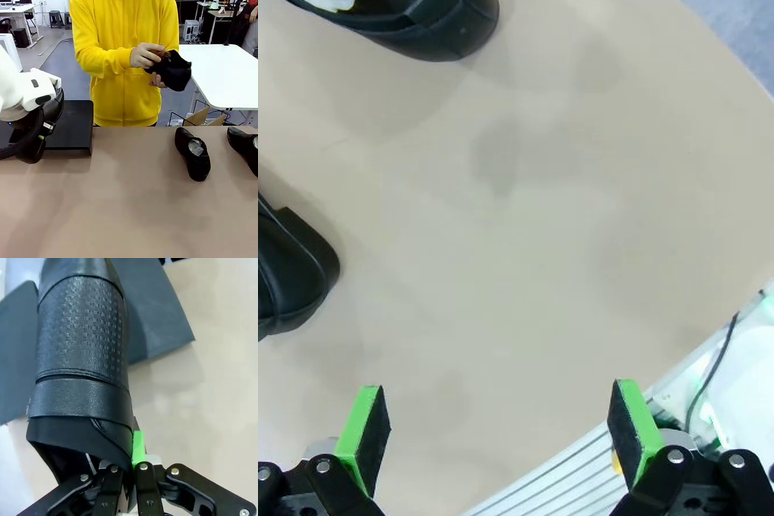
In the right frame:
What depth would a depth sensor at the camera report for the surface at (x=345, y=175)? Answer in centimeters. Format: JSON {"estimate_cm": 29.9}
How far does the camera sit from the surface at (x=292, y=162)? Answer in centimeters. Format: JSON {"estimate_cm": 29.8}
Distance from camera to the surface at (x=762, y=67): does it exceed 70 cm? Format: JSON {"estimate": true}
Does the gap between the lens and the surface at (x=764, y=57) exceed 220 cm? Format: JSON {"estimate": false}
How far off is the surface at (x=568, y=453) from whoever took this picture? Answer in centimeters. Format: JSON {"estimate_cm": 57.9}
